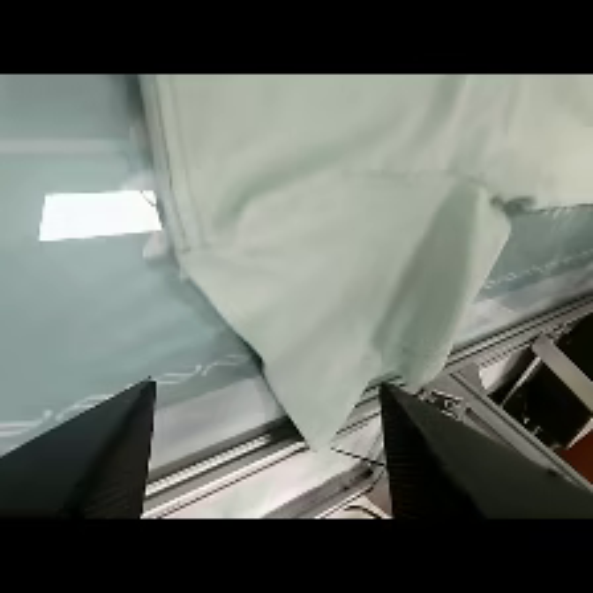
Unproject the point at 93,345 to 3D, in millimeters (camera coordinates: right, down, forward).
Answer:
(-67, 14, 235)

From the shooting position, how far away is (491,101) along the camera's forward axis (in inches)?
12.25

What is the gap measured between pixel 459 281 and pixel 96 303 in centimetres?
23.6

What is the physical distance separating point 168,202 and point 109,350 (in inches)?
2.56

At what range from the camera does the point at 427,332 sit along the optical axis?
1.313 feet

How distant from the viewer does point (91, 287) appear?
8.51 inches

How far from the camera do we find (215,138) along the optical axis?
0.210 m

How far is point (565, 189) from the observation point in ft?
1.474

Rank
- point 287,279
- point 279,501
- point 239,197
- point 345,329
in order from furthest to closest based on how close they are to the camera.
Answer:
point 279,501 > point 345,329 > point 287,279 > point 239,197

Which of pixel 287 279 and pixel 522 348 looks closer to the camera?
pixel 287 279

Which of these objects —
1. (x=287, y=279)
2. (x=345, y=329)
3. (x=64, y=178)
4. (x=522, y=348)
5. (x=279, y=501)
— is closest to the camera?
(x=64, y=178)

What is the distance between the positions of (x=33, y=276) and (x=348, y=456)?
346 millimetres

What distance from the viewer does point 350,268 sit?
1.042ft

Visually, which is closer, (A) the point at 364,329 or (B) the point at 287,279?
(B) the point at 287,279

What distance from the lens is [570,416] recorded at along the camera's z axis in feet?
2.030

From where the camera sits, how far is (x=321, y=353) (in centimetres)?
35.1

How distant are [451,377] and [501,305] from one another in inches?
3.34

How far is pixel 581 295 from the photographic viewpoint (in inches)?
26.29

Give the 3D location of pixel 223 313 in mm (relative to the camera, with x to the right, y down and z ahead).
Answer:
(-22, 3, 271)

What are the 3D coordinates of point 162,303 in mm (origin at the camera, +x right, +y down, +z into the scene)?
(-44, -1, 245)

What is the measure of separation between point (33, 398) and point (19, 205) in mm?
83

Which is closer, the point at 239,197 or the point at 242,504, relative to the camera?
the point at 239,197
